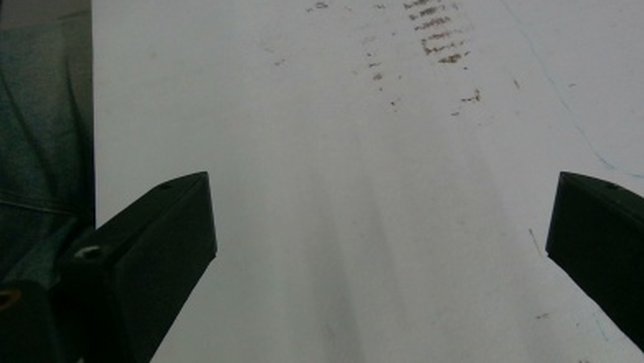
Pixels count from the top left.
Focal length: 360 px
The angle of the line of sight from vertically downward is 19 deg.
